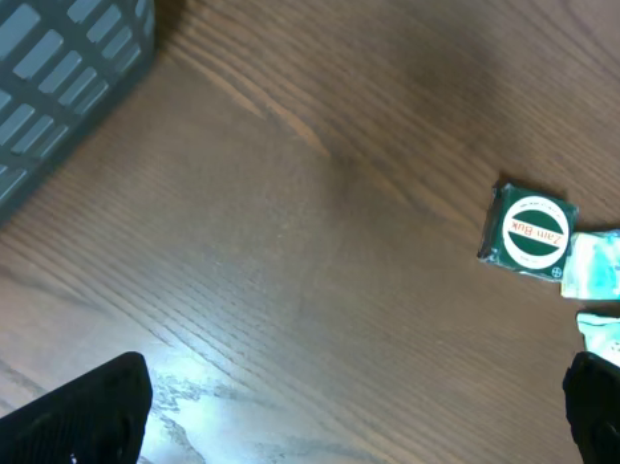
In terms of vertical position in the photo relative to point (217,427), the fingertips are further up.
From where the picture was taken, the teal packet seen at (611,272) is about 33.2cm away.
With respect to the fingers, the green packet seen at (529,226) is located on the right.
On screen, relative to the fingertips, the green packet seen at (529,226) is higher.
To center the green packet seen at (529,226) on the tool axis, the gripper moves 13.4cm right and 7.3cm down.
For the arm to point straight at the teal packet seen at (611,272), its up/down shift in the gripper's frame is 10.6cm down.
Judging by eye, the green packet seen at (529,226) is 33.0cm from the camera.
